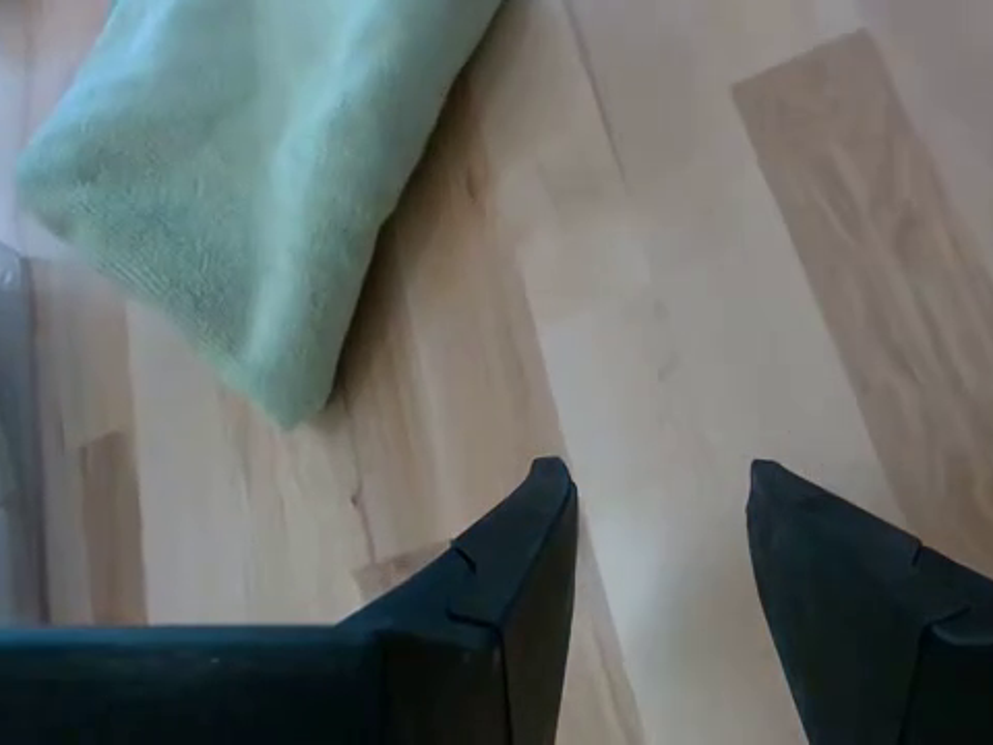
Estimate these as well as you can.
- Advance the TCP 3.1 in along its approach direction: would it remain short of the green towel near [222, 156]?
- yes
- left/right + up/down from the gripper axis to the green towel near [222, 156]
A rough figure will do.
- Move the gripper 0.14 m to the left and 0.05 m up.
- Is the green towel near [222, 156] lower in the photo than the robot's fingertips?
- No.
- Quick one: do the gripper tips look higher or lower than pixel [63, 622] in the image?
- In the image, the gripper tips appear higher than pixel [63, 622].
